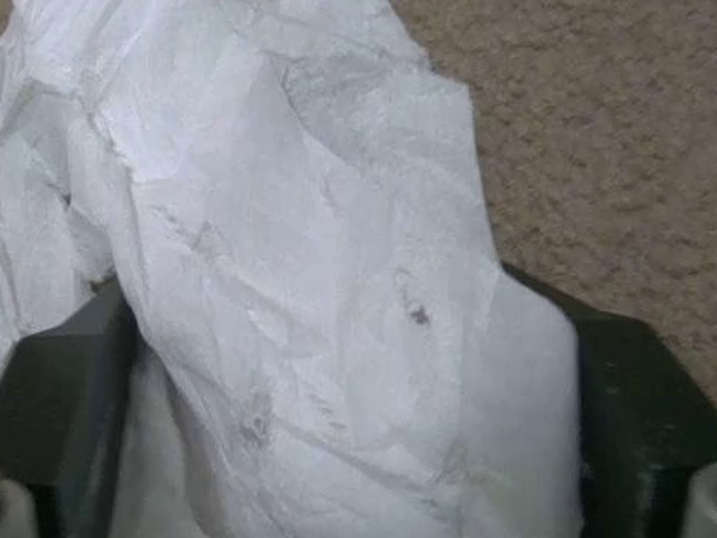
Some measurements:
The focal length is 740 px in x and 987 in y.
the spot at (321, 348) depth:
4.5 inches
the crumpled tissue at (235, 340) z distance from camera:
4.5 inches
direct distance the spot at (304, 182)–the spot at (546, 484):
2.0 inches
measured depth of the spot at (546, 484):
4.3 inches
